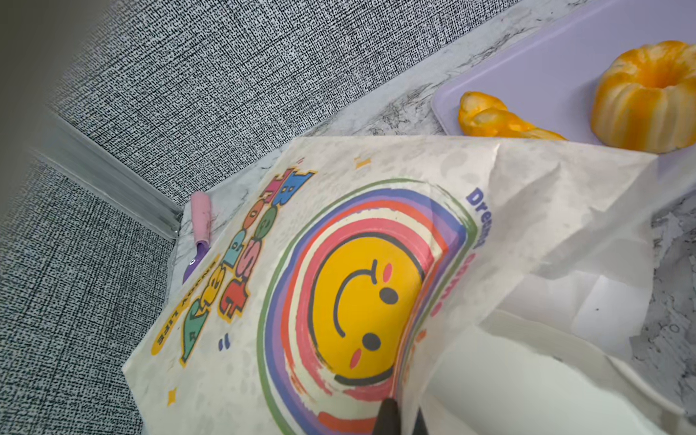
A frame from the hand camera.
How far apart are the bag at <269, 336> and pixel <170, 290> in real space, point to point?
roughly 38.3 cm

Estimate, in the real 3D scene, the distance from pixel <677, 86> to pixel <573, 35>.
Somewhere around 18.0 cm.

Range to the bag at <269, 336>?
Roughly 15.4 cm from the viewpoint.

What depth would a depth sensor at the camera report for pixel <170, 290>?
Somewhere near 47.8 cm.

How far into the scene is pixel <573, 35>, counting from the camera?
About 37.0 cm from the camera.

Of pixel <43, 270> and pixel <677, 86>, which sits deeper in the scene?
Pixel <43, 270> lies farther out.

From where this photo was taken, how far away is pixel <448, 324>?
The depth is 9.3 cm.

